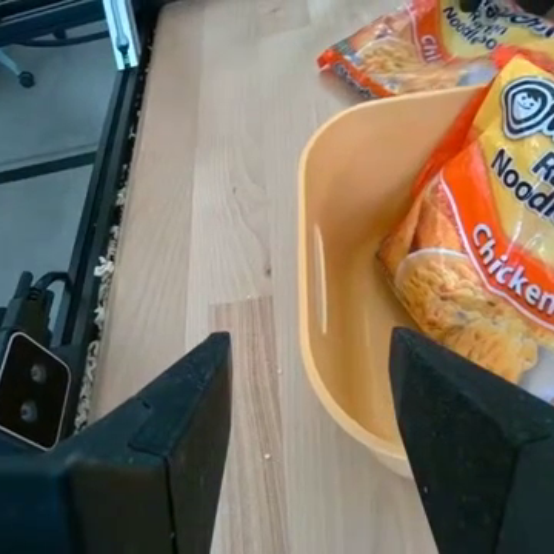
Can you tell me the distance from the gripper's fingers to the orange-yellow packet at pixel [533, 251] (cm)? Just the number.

10.4

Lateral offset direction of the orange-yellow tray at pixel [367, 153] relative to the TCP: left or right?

right

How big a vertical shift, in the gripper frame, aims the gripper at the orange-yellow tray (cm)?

up 2.9

